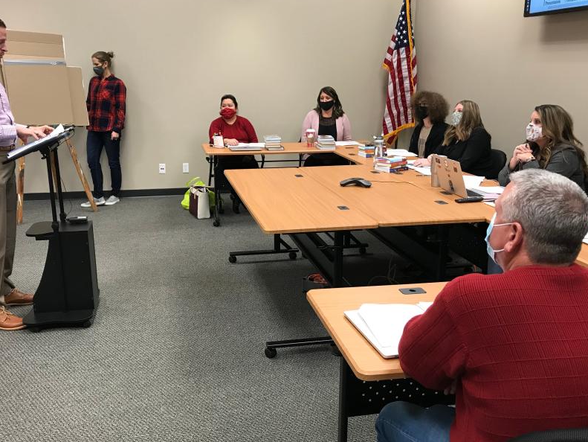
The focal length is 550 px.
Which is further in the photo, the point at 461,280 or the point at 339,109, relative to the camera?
the point at 339,109

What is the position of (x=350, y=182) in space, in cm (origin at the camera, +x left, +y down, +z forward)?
(-36, -25, 357)

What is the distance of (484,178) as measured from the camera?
12.4 ft

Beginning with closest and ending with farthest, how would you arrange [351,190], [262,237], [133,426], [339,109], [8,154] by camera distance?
[133,426]
[8,154]
[351,190]
[262,237]
[339,109]

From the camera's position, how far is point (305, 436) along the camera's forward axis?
223 cm

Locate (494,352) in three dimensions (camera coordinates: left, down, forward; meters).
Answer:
(-0.40, 0.26, 1.10)

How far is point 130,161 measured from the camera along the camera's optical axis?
21.0 feet

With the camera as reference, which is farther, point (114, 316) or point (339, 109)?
point (339, 109)

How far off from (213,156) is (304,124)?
1.05m

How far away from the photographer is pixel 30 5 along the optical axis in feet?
18.9

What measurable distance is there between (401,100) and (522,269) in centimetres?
576

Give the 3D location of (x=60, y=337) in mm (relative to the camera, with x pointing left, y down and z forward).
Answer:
(1305, 650, 3030)

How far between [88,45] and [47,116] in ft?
4.15

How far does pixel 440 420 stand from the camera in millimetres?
1446

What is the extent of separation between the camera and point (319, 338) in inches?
117

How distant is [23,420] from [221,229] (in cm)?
300

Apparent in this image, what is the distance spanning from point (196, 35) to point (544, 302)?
19.2 ft

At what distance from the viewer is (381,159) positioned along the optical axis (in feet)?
14.1

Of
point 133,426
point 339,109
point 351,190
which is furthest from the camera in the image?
point 339,109

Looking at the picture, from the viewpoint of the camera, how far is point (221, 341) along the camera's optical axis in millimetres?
3007

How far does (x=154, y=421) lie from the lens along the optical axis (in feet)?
7.54

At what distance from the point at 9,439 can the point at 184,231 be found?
3057 mm

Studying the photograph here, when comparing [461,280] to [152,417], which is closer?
[461,280]
